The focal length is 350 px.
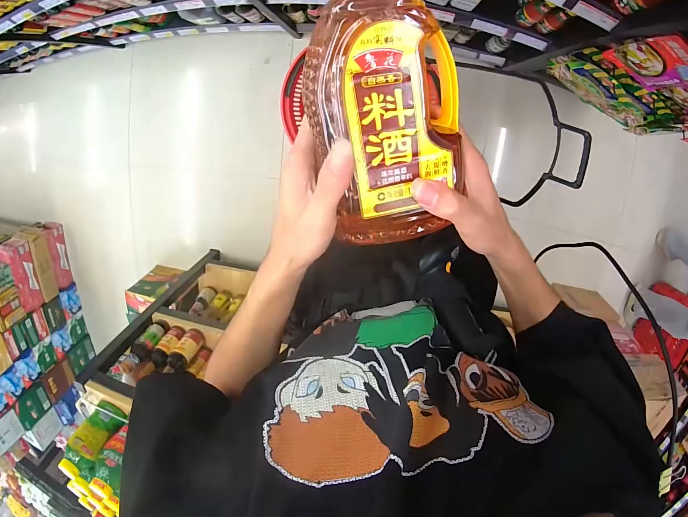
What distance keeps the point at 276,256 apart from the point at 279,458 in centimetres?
16.5

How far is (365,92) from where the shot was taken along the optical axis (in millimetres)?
200

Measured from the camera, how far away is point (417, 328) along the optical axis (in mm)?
301

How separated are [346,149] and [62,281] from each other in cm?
202.3

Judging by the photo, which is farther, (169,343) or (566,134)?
(566,134)

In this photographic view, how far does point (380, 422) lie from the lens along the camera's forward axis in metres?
0.222

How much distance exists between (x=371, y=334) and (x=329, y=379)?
0.059 m

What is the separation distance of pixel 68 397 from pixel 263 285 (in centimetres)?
216.1

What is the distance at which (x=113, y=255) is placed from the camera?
1476 mm

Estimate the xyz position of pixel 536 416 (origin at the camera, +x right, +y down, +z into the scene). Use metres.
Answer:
(0.167, 0.134, 0.241)

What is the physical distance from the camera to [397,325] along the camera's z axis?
0.309m

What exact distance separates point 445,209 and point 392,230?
0.059m

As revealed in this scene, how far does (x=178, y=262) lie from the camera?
1.502m

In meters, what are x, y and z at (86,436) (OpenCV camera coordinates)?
(-0.595, 0.424, 0.564)

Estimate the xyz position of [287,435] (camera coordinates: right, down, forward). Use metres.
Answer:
(-0.038, 0.125, 0.219)

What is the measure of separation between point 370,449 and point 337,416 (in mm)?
38

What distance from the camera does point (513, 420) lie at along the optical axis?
0.229m

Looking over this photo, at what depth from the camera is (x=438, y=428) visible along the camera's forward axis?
220 mm

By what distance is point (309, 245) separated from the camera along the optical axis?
0.262m
